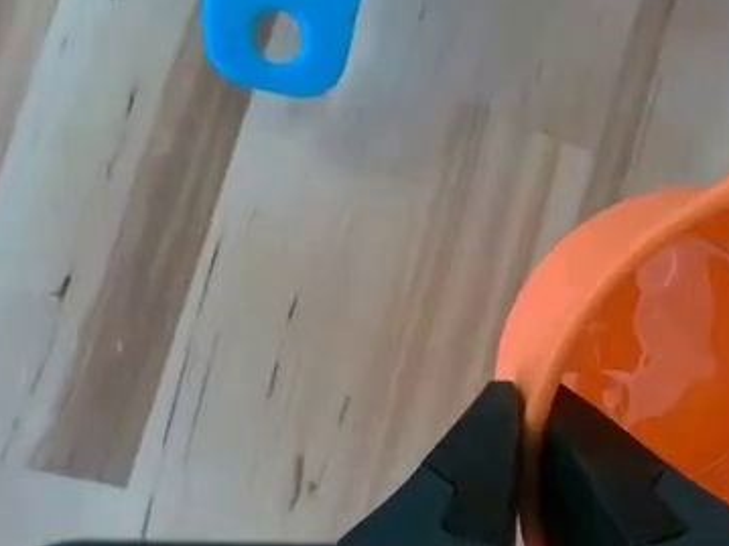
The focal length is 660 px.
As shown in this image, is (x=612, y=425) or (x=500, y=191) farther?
(x=500, y=191)

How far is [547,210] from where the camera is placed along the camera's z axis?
171 mm

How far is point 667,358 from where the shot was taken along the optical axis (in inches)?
4.89

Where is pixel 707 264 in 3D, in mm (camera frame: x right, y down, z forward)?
(68, -2, 122)

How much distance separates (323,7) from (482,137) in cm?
5.2

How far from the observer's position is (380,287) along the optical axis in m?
0.17

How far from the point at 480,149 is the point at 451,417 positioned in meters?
0.07

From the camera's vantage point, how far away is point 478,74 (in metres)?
0.17

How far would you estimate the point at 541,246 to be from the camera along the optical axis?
17.1cm

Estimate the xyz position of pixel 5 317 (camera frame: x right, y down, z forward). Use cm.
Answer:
(-7.7, 1.0, 15.7)

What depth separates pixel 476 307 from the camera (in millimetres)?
169

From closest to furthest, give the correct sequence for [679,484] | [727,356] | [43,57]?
[679,484] → [727,356] → [43,57]

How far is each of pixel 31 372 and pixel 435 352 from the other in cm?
9.2

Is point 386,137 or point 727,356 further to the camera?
point 386,137

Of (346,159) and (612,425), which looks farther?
(346,159)

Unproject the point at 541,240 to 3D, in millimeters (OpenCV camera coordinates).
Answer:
(47, -9, 171)

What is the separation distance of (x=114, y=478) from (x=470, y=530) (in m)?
0.12

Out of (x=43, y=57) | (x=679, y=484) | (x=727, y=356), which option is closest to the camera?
(x=679, y=484)

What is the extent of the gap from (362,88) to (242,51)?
0.03 m

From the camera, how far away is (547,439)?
3.36 inches

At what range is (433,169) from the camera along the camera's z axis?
16.8 centimetres

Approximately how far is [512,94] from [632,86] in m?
0.04

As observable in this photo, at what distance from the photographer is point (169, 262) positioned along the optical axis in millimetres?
161
